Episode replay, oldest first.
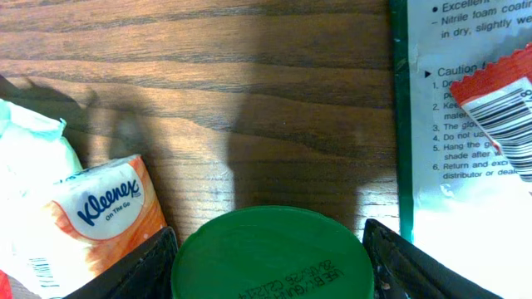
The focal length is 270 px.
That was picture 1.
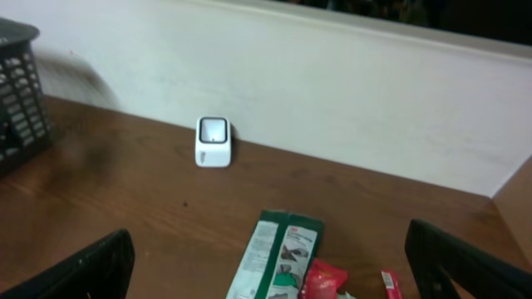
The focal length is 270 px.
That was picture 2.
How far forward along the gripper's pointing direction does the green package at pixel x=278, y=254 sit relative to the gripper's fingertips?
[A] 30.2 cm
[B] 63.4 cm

[A]

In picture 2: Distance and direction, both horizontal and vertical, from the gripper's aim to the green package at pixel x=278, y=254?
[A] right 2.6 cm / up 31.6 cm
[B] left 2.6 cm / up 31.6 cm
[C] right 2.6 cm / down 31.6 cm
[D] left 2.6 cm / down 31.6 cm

[C]

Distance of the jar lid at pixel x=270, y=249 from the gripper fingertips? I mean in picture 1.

1.3 cm

